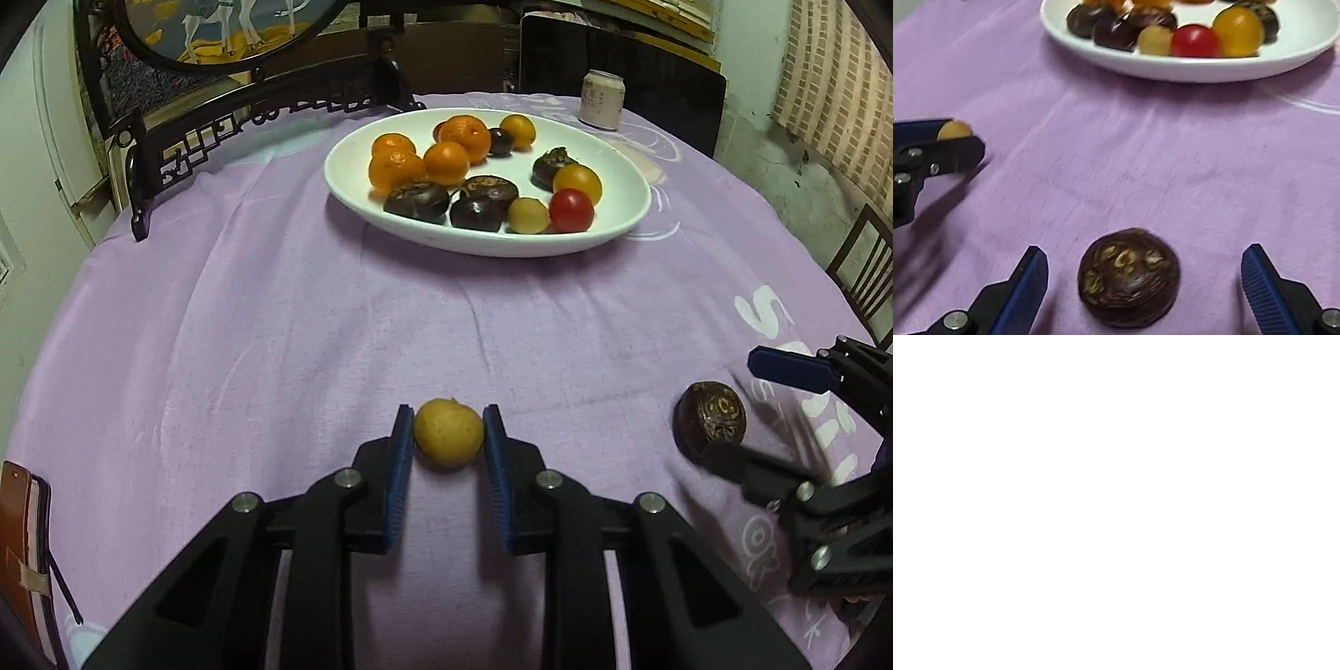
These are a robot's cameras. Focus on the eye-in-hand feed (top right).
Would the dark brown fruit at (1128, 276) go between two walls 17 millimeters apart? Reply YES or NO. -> NO
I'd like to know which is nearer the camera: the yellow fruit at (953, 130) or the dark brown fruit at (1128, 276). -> Closer: the dark brown fruit
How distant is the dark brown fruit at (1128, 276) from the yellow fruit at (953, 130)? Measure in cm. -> Close to 12.9 centimeters.
